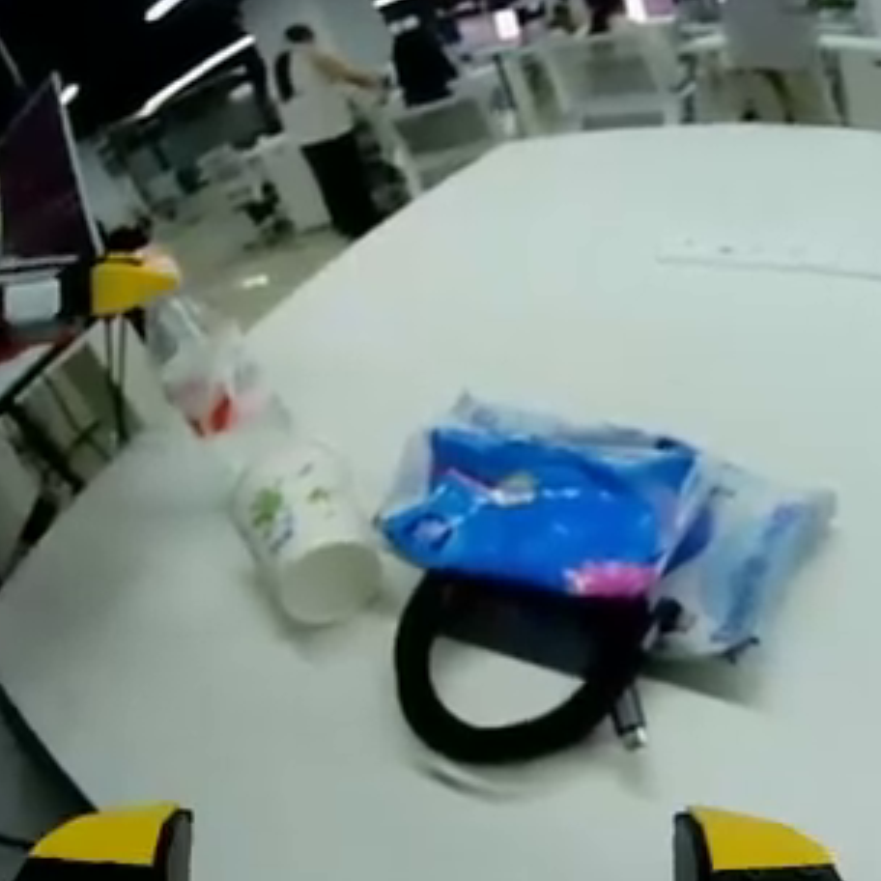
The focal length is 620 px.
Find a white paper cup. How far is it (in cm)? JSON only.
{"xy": [308, 534], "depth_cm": 29.0}
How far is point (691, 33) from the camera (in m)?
2.18
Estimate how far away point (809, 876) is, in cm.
7.1
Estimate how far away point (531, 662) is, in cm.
26.3
